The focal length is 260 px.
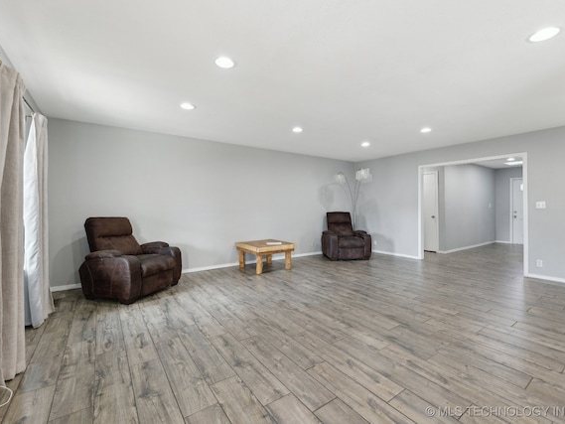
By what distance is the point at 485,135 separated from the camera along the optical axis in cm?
452

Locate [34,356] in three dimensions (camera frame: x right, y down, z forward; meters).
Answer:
(-1.95, 1.14, 2.11)

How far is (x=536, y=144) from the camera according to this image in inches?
166

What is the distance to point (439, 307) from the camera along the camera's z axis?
303 cm

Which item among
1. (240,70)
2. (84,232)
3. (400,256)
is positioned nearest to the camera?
(240,70)

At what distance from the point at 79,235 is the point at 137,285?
1534mm

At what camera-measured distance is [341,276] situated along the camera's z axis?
444cm

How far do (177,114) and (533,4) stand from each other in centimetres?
363

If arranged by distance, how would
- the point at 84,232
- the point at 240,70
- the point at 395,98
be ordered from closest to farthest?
1. the point at 240,70
2. the point at 395,98
3. the point at 84,232

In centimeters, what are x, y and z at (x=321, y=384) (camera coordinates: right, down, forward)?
(26, 114, 173)

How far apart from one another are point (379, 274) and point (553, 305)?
2132 mm

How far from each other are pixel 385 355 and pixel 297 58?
8.30ft

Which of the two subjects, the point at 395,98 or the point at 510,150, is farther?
the point at 510,150

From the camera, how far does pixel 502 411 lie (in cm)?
147

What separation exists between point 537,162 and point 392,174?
104 inches

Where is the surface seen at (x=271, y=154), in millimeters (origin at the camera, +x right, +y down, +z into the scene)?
(-233, -1272, 5815)

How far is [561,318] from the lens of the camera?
268 centimetres

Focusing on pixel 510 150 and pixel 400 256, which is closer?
pixel 510 150

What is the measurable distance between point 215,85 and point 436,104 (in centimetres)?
262

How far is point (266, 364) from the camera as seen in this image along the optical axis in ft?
6.44

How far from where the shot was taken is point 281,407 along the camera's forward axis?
153 centimetres

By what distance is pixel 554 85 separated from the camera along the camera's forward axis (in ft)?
8.71

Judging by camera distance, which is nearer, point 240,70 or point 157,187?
point 240,70
